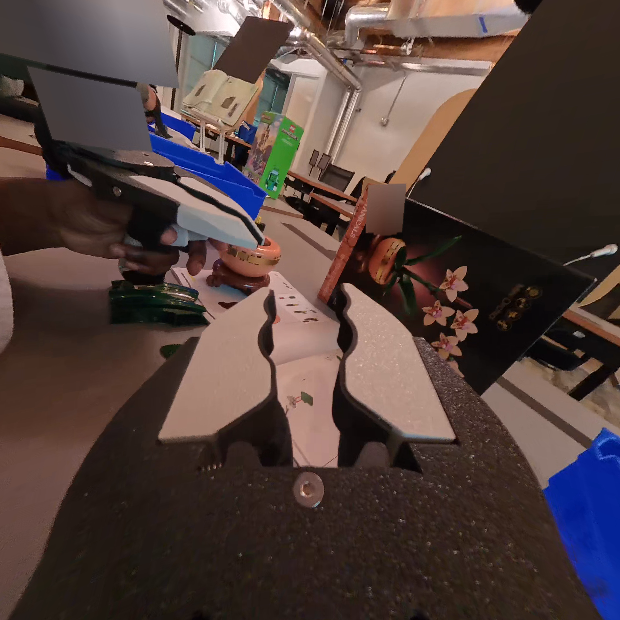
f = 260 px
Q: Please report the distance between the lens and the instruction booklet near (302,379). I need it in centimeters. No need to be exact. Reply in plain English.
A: Maybe 26 centimetres.
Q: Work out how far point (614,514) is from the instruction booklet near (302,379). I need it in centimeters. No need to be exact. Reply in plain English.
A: approx 21 centimetres
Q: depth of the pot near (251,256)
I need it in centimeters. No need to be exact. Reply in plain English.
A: Approximately 31 centimetres.
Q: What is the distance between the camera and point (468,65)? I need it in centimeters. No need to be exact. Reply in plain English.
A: 373 centimetres from the camera.
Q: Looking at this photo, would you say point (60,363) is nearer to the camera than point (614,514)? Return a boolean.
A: False
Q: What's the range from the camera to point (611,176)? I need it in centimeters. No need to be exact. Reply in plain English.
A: Roughly 30 centimetres.
